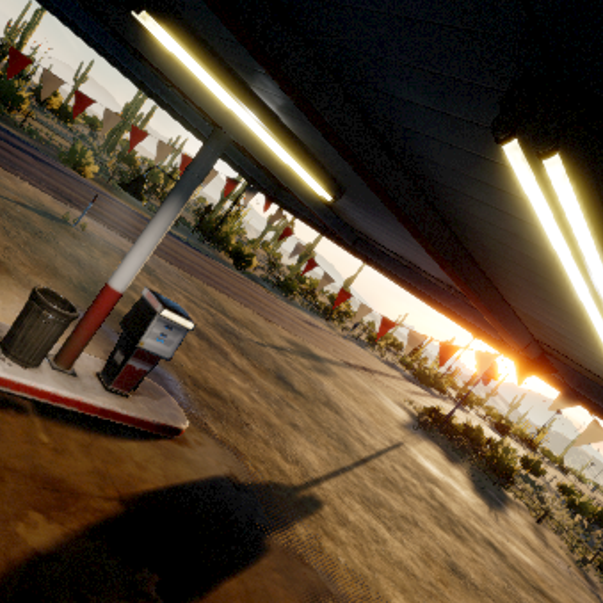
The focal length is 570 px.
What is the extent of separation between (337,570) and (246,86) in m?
7.03

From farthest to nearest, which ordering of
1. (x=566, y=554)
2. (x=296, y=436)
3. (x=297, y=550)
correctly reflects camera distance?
(x=566, y=554)
(x=296, y=436)
(x=297, y=550)

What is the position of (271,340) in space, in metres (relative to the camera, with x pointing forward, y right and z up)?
(21.30, -1.22, -1.53)

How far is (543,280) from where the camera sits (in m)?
4.48

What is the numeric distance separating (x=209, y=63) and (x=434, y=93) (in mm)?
2776

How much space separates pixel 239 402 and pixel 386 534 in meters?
4.11

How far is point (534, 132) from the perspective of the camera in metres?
2.21

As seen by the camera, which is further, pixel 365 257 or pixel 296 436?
pixel 296 436

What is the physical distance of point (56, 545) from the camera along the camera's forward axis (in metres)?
4.82

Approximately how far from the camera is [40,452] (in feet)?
19.3

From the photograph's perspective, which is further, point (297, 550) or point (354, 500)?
point (354, 500)

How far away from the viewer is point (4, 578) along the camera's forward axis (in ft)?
13.4

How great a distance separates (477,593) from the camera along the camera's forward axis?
12.3 meters

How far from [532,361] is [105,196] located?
22.0 meters

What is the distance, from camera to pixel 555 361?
7341 mm

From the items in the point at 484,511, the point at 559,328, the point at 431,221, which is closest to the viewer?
the point at 431,221

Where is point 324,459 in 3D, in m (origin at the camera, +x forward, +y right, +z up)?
(13.22, 0.49, -3.74)

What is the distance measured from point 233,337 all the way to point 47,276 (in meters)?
7.40

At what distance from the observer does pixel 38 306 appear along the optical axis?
6.72m

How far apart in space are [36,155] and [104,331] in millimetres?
14631

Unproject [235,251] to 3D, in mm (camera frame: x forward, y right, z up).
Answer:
(36621, -4395, 3096)

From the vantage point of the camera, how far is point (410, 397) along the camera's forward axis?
3740 centimetres

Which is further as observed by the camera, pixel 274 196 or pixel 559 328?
pixel 274 196
